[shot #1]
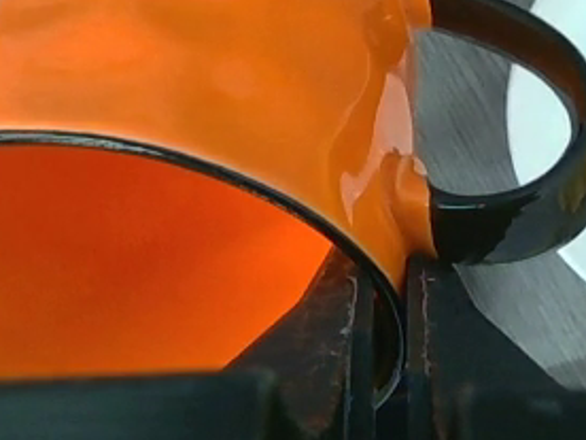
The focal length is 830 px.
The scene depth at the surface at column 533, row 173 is 0.207 metres.
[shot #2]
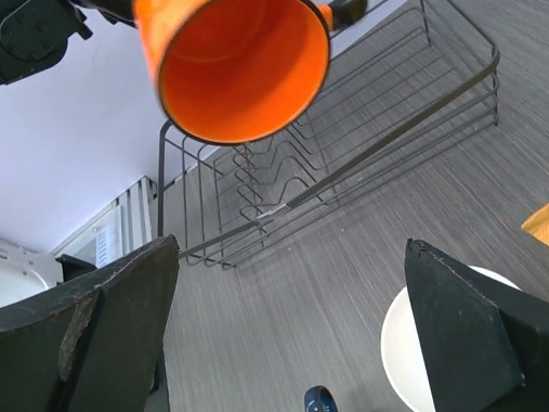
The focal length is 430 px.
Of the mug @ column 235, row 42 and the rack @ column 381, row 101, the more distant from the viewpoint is the rack.
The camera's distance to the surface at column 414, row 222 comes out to 0.444 metres.
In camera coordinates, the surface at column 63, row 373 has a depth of 0.080 metres.
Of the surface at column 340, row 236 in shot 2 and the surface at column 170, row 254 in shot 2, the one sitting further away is the surface at column 340, row 236 in shot 2.
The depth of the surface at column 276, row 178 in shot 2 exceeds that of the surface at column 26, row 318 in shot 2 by 0.523 metres.
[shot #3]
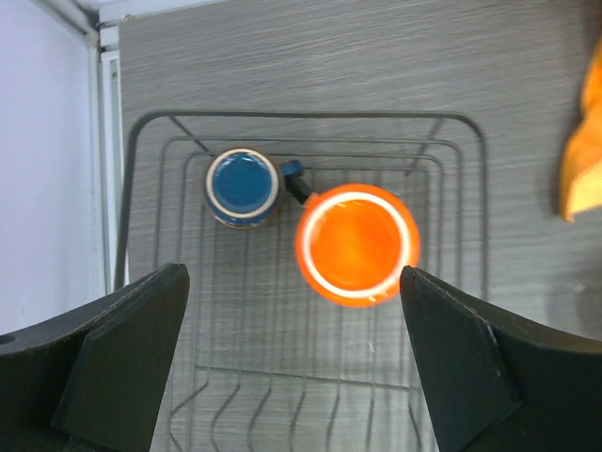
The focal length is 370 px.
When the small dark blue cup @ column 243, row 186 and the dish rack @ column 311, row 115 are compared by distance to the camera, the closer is the small dark blue cup.
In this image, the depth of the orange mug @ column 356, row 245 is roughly 0.244 metres.
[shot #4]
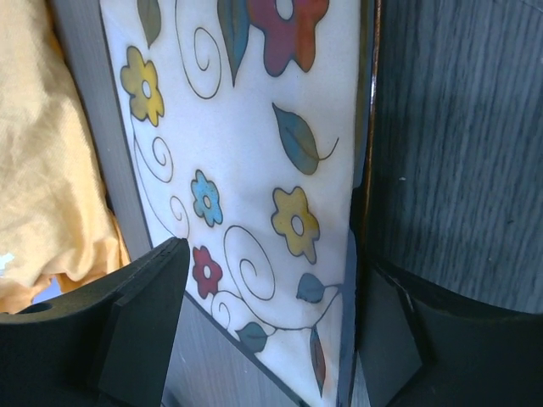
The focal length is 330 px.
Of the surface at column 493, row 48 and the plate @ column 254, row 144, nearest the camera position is the surface at column 493, row 48.
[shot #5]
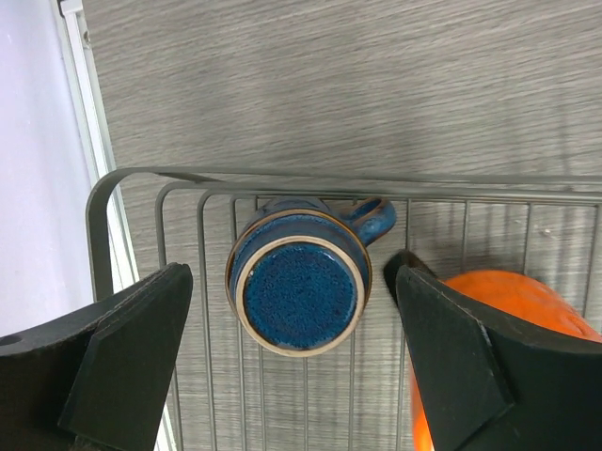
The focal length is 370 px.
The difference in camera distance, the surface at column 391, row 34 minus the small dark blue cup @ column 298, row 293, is 0.068 metres.
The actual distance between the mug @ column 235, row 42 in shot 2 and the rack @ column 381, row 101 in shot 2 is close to 0.356 metres.
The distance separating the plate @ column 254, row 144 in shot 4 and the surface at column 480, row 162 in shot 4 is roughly 0.088 metres.
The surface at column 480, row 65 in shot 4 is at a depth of 0.095 metres.
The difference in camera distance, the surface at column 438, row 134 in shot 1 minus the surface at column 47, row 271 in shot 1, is 0.108 metres.
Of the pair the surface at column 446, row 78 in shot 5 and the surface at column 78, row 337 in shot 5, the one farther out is the surface at column 446, row 78 in shot 5.
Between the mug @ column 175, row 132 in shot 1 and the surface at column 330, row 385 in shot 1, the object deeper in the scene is the mug @ column 175, row 132 in shot 1.
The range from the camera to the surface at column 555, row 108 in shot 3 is 0.331 metres.
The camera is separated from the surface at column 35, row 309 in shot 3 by 0.351 metres.
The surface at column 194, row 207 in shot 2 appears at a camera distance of 0.679 metres.
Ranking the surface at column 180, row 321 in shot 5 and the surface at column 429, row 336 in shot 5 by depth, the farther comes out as the surface at column 180, row 321 in shot 5.
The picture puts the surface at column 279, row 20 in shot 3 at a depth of 0.379 metres.
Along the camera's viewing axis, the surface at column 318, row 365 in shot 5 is 0.260 metres out.
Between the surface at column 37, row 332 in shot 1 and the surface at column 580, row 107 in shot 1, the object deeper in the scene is the surface at column 37, row 332 in shot 1.
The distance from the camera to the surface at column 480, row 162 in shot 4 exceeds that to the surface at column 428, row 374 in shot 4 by 0.032 metres.
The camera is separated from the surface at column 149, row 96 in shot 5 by 0.257 metres.
